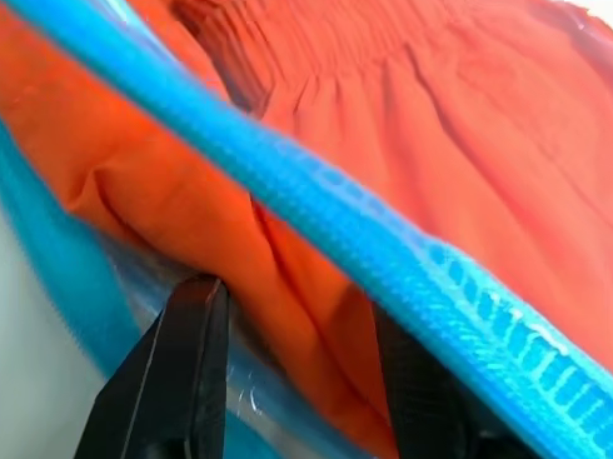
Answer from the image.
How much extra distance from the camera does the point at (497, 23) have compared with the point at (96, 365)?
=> 5.8 centimetres.
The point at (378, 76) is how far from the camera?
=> 12.3 centimetres.
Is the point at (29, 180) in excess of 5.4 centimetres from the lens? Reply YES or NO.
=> YES.
